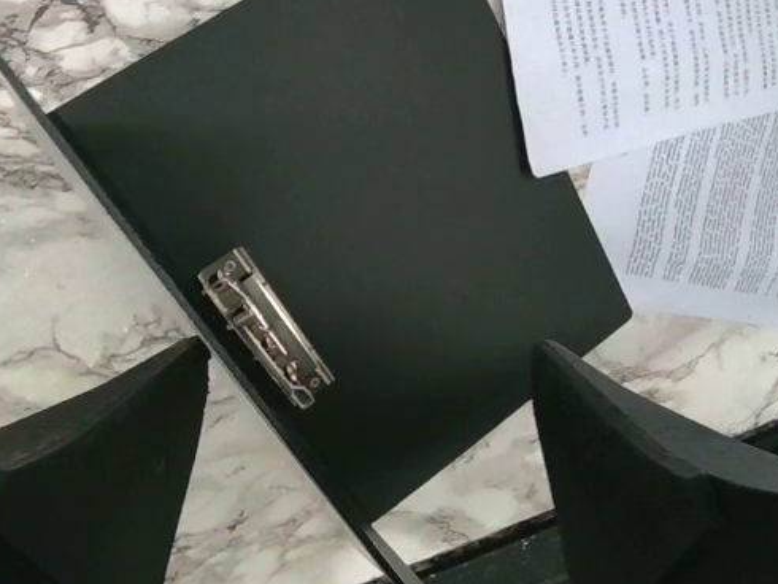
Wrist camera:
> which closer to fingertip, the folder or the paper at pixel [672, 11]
The folder
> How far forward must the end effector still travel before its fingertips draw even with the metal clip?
Approx. 12.0 cm
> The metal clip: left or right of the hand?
Left
